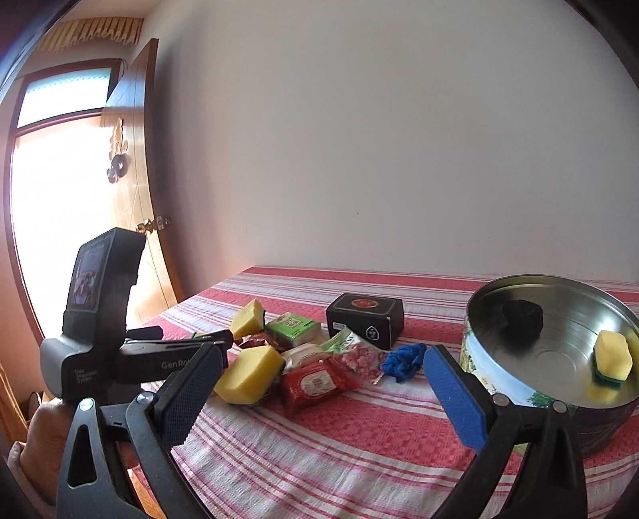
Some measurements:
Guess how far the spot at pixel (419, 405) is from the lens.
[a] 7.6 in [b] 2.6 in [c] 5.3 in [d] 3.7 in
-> a
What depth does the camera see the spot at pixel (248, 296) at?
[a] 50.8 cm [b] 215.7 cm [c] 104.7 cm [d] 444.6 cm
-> a
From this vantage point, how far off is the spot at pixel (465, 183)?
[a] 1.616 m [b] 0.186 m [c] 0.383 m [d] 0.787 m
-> c
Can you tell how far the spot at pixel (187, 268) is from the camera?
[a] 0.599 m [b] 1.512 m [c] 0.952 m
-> c
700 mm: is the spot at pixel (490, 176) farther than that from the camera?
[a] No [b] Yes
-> a
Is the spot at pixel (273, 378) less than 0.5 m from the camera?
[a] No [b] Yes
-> b
